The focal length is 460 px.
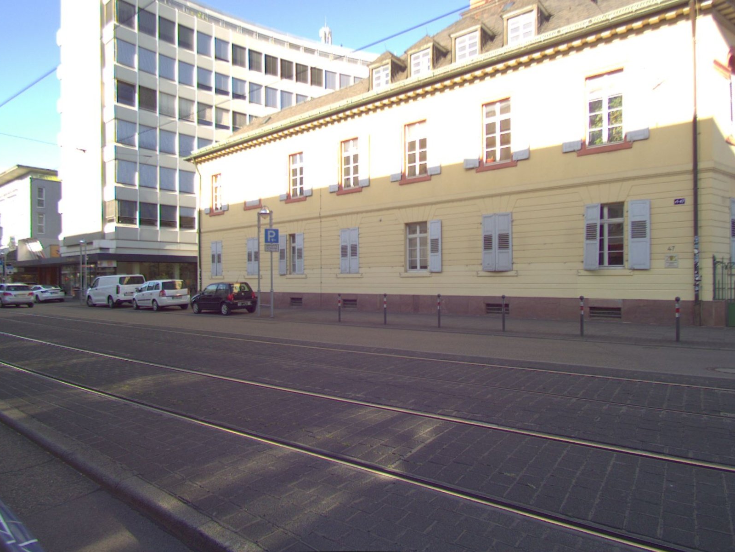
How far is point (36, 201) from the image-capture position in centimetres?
4929

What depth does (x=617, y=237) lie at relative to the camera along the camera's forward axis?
47.7 feet

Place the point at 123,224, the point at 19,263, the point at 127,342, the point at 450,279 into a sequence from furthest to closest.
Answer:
1. the point at 19,263
2. the point at 123,224
3. the point at 450,279
4. the point at 127,342

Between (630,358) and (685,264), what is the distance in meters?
6.68

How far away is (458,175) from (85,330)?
1386cm

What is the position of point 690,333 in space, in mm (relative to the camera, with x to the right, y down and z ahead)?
(8065, 1388, 11691)

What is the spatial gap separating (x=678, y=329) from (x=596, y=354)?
519 cm

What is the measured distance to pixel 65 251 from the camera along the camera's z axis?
1694 inches

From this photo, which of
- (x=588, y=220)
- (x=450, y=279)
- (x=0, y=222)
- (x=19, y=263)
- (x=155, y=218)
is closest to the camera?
(x=588, y=220)

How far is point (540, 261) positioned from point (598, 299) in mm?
2141

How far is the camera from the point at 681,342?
10.5 m

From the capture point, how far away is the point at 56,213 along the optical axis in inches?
2002

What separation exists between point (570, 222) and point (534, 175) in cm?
203

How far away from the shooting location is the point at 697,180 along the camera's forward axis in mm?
13010

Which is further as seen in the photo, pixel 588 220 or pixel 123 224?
pixel 123 224

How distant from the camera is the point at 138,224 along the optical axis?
38.1m

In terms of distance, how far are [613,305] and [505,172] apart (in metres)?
5.62

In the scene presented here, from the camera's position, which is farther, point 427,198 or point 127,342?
point 427,198

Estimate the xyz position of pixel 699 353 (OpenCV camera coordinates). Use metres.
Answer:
(6.59, 1.48, 9.30)

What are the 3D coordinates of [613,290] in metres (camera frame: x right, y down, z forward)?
(7.63, 0.43, 14.43)

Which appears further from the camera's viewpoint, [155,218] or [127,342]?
[155,218]

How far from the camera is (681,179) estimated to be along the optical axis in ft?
43.8

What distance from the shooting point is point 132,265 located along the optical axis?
38258mm
